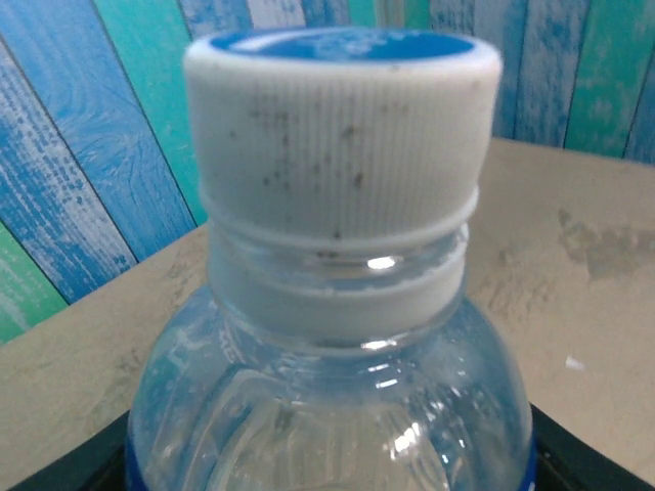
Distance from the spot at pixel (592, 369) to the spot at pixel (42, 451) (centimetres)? Roughly 45.0 cm.
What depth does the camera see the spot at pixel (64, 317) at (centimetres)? That's 46.3 cm.
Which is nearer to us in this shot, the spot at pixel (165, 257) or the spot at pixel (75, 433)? The spot at pixel (75, 433).
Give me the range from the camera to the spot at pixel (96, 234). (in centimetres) 49.4 cm.
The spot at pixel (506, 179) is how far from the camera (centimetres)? Its depth is about 53.2 cm.
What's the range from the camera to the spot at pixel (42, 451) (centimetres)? Estimated at 33.1 cm.
